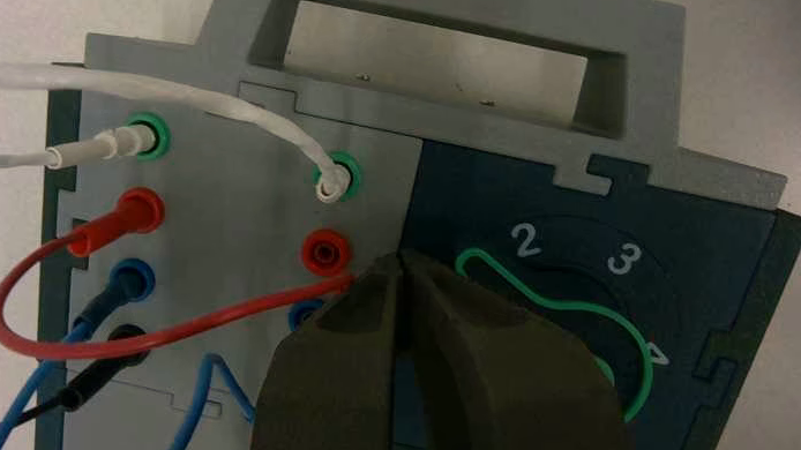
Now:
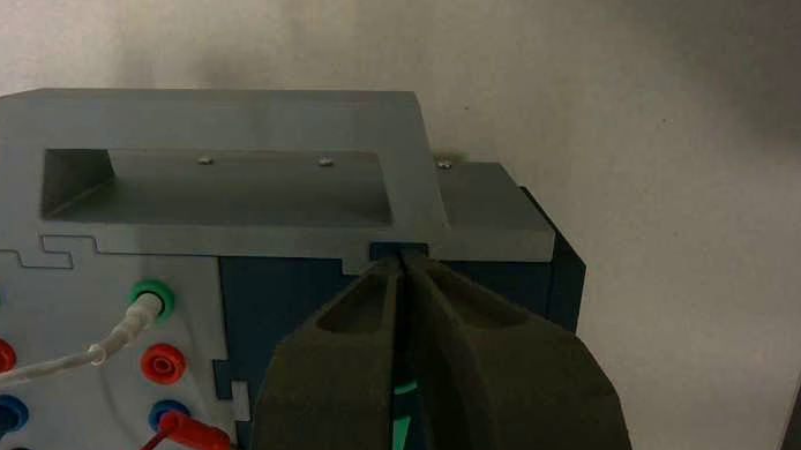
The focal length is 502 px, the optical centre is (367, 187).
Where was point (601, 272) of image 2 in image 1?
hidden
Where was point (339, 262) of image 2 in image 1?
[552, 169]
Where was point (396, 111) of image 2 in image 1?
[661, 12]
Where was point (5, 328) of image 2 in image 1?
[161, 181]
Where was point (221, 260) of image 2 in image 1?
[425, 143]
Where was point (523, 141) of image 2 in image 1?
hidden
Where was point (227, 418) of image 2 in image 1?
hidden
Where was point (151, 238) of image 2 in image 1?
[359, 104]
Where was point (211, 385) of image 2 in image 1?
hidden
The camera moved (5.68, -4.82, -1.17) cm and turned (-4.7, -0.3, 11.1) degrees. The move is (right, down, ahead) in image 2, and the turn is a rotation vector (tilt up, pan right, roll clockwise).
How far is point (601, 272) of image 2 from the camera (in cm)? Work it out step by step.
In image 1: hidden, so can't triangulate
Depth by eye ≈ 24.2 cm
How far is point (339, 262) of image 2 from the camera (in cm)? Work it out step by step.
In image 1: (552, 169)
Lens distortion: small
Without the rotation = (552, 169) rotated by (4.7, 0.3, -11.1) degrees = (546, 92)
Parallax in x = 546 - 339 = 207 px
Pixels from centre = 546 - 367 = 179 px
Depth = (focal length × move right - pixels from centre × move ahead) / parallax = (502 × 5.68 - 179 × (-1.17)) / 207 = (2851.36 - (-209.43)) / 207 = 3060.79 / 207 = 14.8 cm
